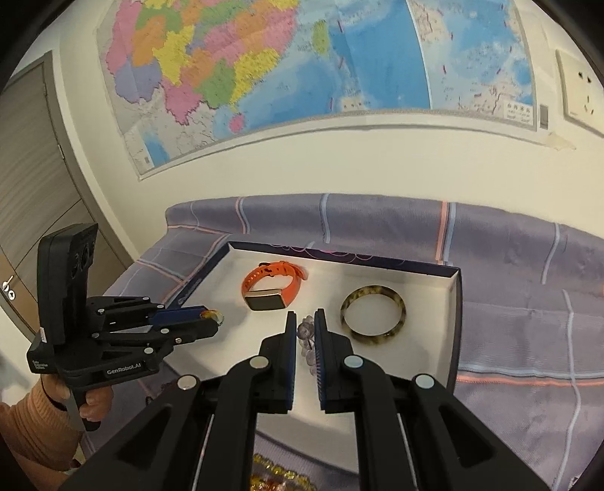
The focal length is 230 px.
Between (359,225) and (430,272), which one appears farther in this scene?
(359,225)

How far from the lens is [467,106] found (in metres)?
0.155

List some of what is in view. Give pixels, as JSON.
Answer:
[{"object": "clear crystal bead bracelet", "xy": [307, 335]}]

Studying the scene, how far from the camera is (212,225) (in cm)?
47.0

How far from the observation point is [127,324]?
0.163 m

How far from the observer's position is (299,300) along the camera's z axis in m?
0.245

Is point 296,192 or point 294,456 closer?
point 294,456

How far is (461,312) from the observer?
5.90 inches

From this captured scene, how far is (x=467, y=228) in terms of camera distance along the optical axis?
225 mm

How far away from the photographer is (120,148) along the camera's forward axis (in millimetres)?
526

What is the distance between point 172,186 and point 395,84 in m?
0.553

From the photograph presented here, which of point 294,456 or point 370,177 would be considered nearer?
point 294,456

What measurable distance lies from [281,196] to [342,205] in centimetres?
10.9

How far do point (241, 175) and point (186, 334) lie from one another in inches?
11.99

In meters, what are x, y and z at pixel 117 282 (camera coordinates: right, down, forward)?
(-0.405, 0.046, 0.384)

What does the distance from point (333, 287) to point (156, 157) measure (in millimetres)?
551

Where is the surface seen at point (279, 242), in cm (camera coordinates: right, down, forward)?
(-4.0, -3.1, 37.4)

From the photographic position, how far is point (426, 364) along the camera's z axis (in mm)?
157
